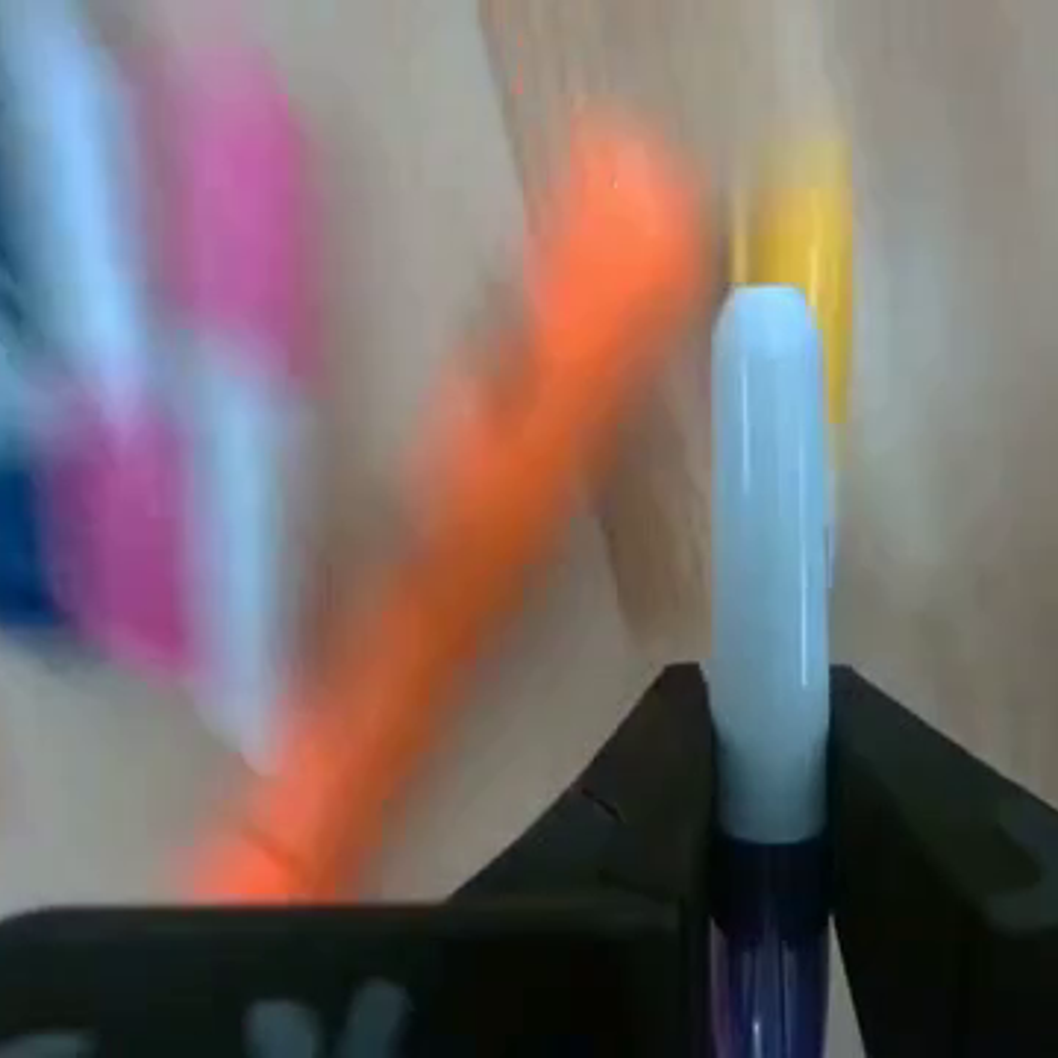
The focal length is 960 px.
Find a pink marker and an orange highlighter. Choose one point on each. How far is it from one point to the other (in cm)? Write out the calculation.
Pink marker: at (236, 142), depth: about 12.4 cm
Orange highlighter: at (615, 254), depth: about 12.2 cm
Offset in the image plane: about 5.2 cm
Depth offset = 12.4 - 12.2 = 0.2 cm
Straight-line distance = sqrt(offset in the image plane^2 + depth offset^2) = sqrt(5.2^2 + 0.2^2) = 5.2 cm
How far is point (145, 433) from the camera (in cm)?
11.9
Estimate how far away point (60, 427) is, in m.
0.118
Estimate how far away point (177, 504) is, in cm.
12.0
